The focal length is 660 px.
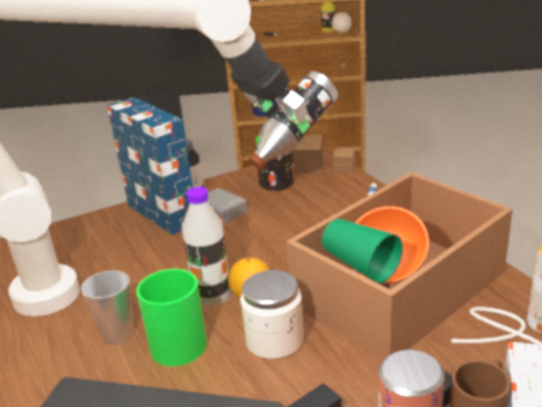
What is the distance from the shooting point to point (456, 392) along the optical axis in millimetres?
750

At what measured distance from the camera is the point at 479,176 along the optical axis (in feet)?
9.003

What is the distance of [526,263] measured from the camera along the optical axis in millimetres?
2180

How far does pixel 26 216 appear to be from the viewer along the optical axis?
0.999m

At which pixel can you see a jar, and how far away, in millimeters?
[273,314], 896 millimeters

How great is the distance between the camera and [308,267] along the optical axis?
3.173 ft

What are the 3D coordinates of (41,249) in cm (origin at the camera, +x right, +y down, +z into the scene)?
(-34.9, 7.1, 104.7)

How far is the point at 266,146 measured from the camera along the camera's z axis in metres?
1.135

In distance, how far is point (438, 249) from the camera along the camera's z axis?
114.3 centimetres

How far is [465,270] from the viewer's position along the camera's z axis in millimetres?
974

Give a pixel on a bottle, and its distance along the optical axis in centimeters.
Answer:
(282, 127), 112.9 centimeters

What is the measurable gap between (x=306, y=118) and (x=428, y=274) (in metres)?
0.376

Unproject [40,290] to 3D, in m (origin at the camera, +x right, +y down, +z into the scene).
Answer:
(-0.360, 0.138, 1.072)
